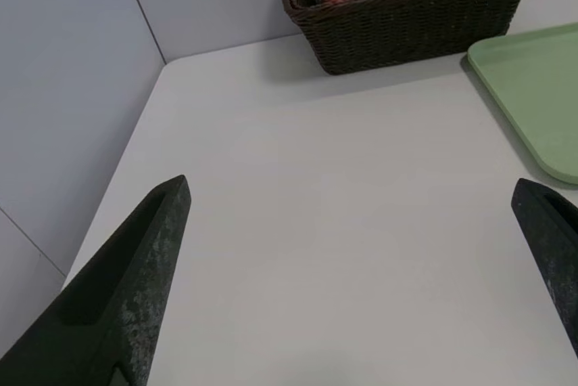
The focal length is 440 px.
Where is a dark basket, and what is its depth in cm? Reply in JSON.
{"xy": [402, 31], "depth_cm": 51.1}
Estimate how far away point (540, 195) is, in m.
0.11
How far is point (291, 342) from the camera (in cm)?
29.8
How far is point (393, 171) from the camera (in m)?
0.41
